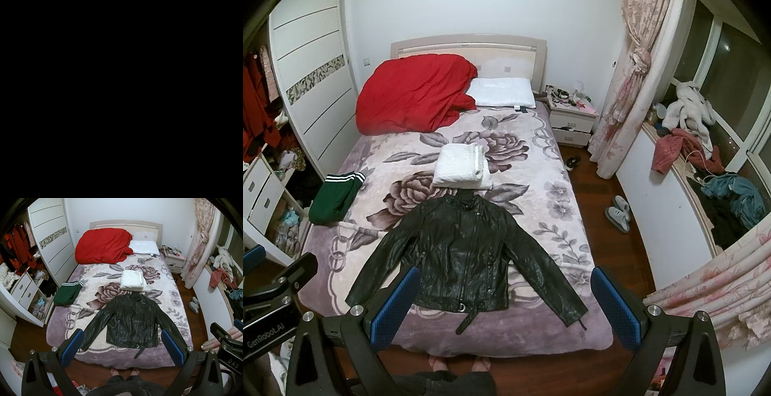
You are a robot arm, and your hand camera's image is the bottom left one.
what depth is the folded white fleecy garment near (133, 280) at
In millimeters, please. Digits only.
952

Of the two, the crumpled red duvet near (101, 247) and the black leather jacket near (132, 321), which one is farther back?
crumpled red duvet

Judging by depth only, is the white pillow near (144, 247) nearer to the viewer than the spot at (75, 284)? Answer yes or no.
No

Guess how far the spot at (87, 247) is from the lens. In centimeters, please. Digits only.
124.1

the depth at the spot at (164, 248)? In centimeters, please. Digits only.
165.5

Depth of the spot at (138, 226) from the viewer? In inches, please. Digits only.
53.9

